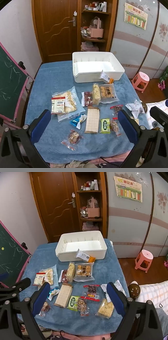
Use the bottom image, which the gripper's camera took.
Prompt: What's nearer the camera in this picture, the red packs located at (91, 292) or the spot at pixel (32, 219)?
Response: The red packs located at (91, 292)

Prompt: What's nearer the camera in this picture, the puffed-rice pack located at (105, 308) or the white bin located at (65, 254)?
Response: The puffed-rice pack

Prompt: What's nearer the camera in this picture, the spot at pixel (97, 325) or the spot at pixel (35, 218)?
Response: The spot at pixel (97, 325)

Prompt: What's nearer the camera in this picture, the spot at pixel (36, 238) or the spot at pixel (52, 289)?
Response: The spot at pixel (52, 289)

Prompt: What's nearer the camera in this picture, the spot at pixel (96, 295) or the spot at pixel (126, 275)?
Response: The spot at pixel (96, 295)

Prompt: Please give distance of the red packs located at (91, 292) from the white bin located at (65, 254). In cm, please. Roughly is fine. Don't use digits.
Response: Twenty-six centimetres

